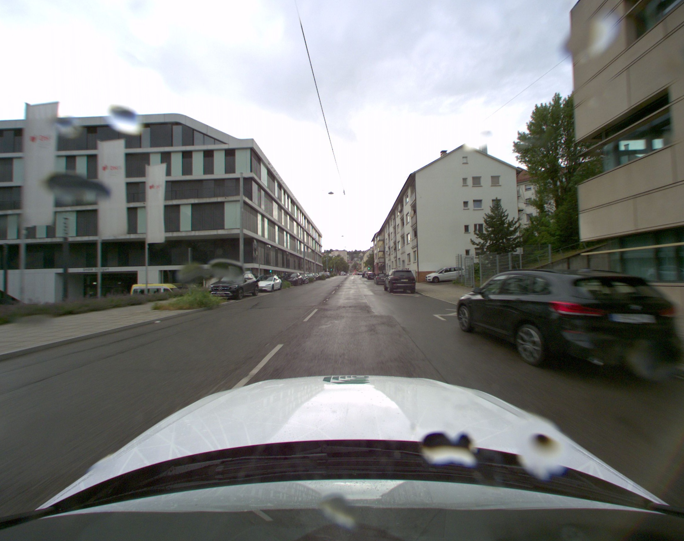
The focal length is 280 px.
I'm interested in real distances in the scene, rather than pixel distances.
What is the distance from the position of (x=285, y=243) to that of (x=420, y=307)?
130 feet

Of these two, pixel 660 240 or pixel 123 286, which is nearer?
pixel 660 240

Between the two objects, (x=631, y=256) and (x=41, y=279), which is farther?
(x=41, y=279)

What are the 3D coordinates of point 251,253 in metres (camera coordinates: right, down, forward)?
(-10.90, -1.98, 33.64)

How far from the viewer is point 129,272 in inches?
1347

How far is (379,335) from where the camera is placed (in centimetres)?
742

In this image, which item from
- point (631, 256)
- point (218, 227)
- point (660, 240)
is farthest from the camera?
point (218, 227)

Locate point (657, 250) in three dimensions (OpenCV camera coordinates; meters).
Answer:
(10.69, -0.65, 9.50)

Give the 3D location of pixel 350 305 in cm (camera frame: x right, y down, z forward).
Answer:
(41, 171, 1380)

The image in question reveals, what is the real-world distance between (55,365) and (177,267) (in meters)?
31.4

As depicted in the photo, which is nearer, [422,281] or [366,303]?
[366,303]

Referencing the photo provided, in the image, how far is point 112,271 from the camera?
3396 centimetres

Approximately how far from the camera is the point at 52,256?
34.6 m

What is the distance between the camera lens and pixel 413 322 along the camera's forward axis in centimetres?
901

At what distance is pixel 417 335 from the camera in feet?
23.8

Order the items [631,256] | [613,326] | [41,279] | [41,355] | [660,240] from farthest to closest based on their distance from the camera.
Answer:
[41,279] > [631,256] > [660,240] > [41,355] > [613,326]

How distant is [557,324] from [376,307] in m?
9.09

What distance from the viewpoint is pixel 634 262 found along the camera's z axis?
34.2 feet

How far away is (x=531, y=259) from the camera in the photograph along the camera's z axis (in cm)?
2327

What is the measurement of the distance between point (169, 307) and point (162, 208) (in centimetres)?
659

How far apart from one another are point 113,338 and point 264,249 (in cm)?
3071

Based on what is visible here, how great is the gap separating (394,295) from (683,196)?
13784 mm

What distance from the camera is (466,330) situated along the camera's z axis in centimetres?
720
